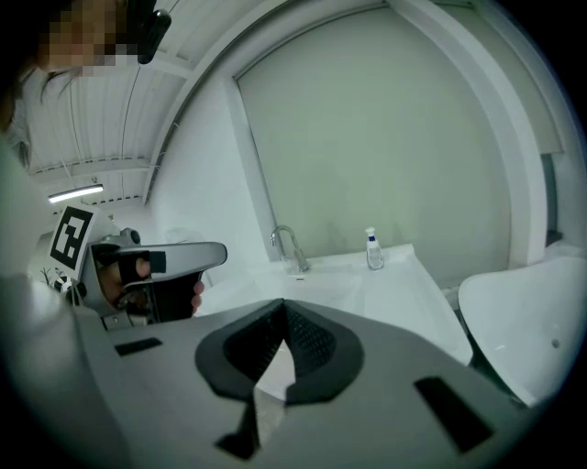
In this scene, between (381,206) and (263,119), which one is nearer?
(381,206)

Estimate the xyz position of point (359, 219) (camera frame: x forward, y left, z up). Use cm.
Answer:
(68.0, -36.5, 7.6)

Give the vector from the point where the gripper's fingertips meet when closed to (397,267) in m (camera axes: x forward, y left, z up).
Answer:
(0.320, -0.401, -0.073)

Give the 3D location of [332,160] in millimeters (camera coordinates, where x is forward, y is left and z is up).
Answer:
(677, -226, 395)

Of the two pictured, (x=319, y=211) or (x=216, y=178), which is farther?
(x=216, y=178)

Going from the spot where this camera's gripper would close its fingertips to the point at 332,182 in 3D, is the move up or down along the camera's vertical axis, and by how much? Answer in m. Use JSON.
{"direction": "up", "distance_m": 0.331}

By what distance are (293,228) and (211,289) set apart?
0.61 m

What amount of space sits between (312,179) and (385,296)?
666 mm

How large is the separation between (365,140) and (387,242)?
536 mm

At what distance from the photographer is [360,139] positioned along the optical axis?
0.58 metres

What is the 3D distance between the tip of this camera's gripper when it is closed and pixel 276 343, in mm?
37

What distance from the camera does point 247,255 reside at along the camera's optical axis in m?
0.94

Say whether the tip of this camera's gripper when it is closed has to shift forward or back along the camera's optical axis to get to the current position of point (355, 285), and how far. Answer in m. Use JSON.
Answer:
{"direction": "forward", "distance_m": 0.340}

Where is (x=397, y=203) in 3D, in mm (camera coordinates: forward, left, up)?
(571, -525, 148)

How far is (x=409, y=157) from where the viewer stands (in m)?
0.49

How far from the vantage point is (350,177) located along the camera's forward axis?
65.5 cm

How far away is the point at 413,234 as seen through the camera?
0.56 metres

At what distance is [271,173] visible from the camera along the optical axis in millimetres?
872

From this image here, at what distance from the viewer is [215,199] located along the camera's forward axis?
0.98 meters

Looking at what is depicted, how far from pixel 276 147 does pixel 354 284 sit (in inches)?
35.07

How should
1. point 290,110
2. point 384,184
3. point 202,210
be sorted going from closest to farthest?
1. point 384,184
2. point 290,110
3. point 202,210

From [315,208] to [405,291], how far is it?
1.979ft

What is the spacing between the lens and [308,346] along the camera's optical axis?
74 mm

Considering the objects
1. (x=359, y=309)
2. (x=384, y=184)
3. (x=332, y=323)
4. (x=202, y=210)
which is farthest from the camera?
(x=202, y=210)

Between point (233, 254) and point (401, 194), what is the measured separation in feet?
3.74

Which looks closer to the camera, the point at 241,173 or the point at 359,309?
the point at 359,309

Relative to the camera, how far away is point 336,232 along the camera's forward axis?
75.8cm
